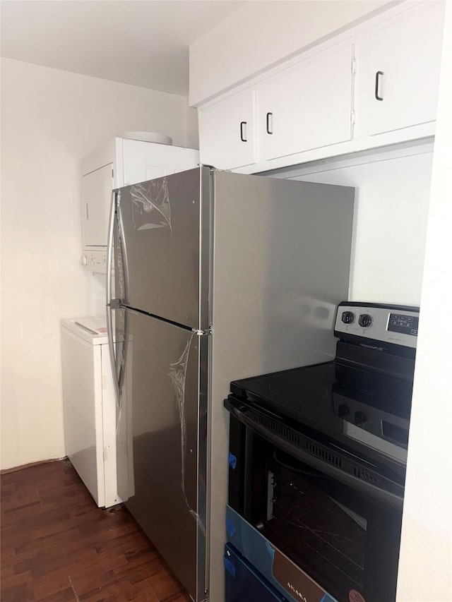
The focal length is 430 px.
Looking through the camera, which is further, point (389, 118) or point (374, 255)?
point (374, 255)

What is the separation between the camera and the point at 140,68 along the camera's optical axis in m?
2.52

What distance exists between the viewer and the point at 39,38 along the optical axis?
2162 mm

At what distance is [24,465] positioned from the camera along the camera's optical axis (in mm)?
2699

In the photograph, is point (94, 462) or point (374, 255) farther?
point (94, 462)

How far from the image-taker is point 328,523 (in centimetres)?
122

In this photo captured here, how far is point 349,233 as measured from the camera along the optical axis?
5.92 feet

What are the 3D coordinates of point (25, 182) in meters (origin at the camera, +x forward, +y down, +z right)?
(2.56, -0.70, -1.18)

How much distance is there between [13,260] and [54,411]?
0.98 metres

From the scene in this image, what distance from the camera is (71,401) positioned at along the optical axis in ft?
8.48

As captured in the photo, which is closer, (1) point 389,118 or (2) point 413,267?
(1) point 389,118

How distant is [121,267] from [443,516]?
169cm

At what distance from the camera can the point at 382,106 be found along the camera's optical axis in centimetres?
133

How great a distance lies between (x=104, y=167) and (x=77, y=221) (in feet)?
1.92

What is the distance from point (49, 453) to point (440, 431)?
8.95 feet

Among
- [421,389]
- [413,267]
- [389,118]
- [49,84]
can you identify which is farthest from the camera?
[49,84]

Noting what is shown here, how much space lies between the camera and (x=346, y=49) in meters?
1.41

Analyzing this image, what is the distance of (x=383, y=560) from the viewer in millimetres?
1027

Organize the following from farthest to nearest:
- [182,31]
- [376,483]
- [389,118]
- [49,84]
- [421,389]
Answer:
[49,84] > [182,31] > [389,118] > [376,483] > [421,389]

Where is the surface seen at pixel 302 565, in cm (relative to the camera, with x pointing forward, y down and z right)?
(127, 77, 22)

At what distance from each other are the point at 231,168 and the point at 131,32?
0.83 m

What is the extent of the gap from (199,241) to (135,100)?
1.85 metres

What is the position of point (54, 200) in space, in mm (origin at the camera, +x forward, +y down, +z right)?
(2654, -613, -1047)
